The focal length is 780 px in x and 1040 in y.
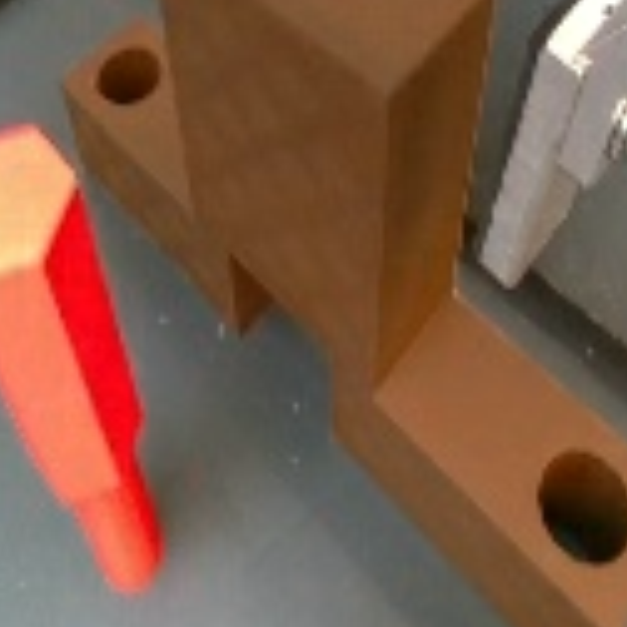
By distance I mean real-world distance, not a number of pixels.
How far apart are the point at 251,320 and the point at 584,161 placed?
124 millimetres

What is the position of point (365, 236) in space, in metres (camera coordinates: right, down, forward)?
(0.010, -0.011, 0.146)

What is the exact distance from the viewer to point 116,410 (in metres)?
0.143

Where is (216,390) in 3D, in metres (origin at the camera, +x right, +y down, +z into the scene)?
(-0.027, 0.015, 0.215)

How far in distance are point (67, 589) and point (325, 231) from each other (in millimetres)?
95

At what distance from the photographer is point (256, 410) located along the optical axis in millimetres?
212

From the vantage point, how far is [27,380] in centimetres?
12.4

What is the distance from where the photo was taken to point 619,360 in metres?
0.217

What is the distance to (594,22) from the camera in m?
0.105

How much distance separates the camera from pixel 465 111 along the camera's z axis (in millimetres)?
145

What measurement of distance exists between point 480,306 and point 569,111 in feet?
0.388

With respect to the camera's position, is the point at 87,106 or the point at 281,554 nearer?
the point at 281,554

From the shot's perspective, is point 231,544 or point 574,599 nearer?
point 574,599

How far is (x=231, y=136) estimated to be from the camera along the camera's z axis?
16.4cm

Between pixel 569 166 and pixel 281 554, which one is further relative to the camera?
pixel 281 554

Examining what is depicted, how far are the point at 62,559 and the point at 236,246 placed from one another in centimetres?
7.2

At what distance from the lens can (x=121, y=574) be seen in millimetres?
184

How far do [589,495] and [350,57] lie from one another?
101mm

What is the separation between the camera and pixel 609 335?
218 mm

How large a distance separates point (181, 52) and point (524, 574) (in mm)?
109

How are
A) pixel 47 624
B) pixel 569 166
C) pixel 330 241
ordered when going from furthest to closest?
pixel 47 624, pixel 330 241, pixel 569 166

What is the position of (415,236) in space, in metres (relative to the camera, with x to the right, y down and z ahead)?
(0.020, -0.012, 0.155)

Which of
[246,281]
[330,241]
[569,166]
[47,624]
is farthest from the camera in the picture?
[246,281]
